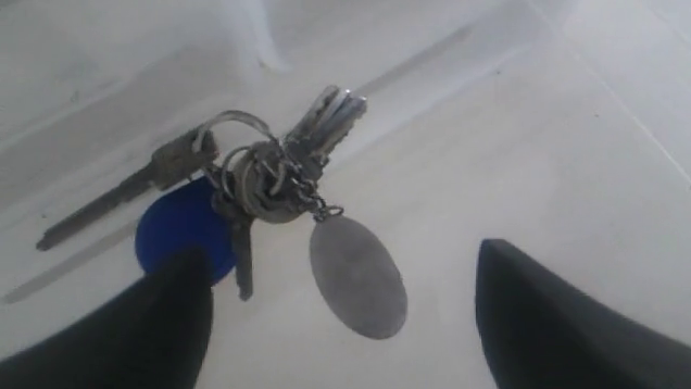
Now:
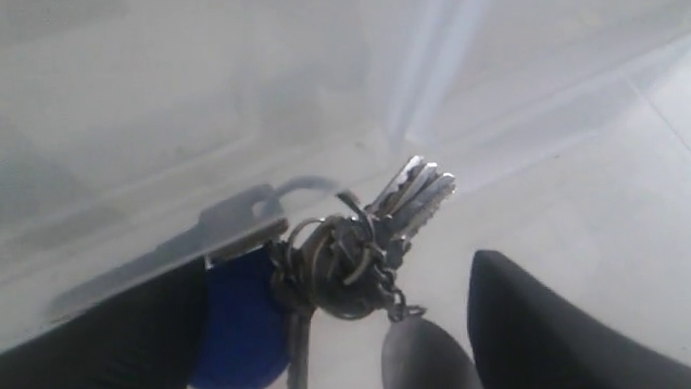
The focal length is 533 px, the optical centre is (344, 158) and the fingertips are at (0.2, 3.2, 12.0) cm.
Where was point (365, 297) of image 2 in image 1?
[290, 203]
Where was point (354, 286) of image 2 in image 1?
[279, 195]
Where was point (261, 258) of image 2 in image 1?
[203, 183]
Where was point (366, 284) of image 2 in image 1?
[289, 193]
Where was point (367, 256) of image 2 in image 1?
[283, 170]
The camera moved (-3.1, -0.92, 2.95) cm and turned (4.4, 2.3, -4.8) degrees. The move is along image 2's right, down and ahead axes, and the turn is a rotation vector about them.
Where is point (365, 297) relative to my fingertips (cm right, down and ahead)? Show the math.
Same point in image 1: (290, 203)
Lens distortion: small
With the camera's turn undone = (290, 203) rotated by (-4.4, -2.3, 4.8) degrees = (262, 239)
Disparity in x = 262 − 365 = -103 px
Pixels from centre = 262 − 344 = -82 px
Depth = (focal length × move right − pixels from centre × move ahead) / disparity = (533 × (-3.1) − (-82) × 2.95) / (-103) = (-1652.3 − (-241.9)) / (-103) = -1410.4 / (-103) = 13.7 cm
Right of the camera = (x − centre x) × depth / focal length = (365 − 344) × 13.7 / 533 = 0.5 cm
Down from the camera = (y − centre y) × depth / focal length = (297 − 158) × 13.7 / 533 = 3.6 cm
Offset = (right, down, depth) − fingertips = (0.5, 3.6, 13.7) − (0.2, 3.2, 12.0) = (0.3, 0.4, 1.7) cm
Between the fingers? no
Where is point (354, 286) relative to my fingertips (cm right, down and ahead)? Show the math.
Same point in image 1: (279, 195)
Lens distortion: small
With the camera's turn undone = (279, 195) rotated by (-4.4, -2.3, 4.8) degrees = (252, 230)
Disparity in x = 252 − 354 = -102 px
Pixels from centre = 252 − 344 = -92 px
Depth = (focal length × move right − pixels from centre × move ahead) / disparity = (533 × (-3.1) − (-92) × 2.95) / (-102) = (-1652.3 − (-271.4)) / (-102) = -1380.9 / (-102) = 13.5 cm
Right of the camera = (x − centre x) × depth / focal length = (354 − 344) × 13.5 / 533 = 0.3 cm
Down from the camera = (y − centre y) × depth / focal length = (286 − 158) × 13.5 / 533 = 3.2 cm
Offset = (right, down, depth) − fingertips = (0.3, 3.2, 13.5) − (0.2, 3.2, 12.0) = (0.1, 0.0, 1.5) cm
Between the fingers? maybe
